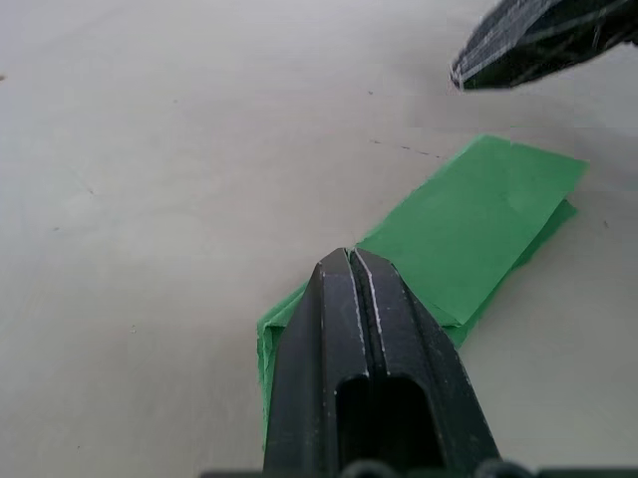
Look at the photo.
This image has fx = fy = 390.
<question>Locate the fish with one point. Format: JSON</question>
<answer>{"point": null}</answer>
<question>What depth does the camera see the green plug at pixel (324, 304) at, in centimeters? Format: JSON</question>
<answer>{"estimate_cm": null}</answer>
